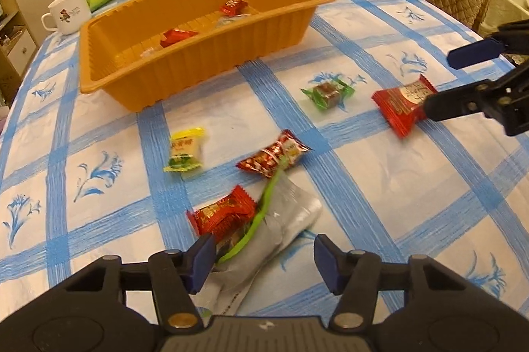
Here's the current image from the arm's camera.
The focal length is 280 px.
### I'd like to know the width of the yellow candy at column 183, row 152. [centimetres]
2.7 cm

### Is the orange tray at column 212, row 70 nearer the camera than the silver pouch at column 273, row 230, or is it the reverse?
The silver pouch

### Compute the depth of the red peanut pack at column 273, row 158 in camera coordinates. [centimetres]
20.5 cm

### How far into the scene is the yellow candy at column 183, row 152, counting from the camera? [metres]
0.219 m

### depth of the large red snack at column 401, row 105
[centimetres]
22.0 cm

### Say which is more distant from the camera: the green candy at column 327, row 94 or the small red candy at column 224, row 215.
The green candy

